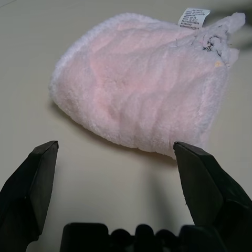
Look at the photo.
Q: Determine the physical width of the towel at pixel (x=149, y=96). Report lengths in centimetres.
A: 13.3
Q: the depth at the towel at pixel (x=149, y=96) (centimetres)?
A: 15.7
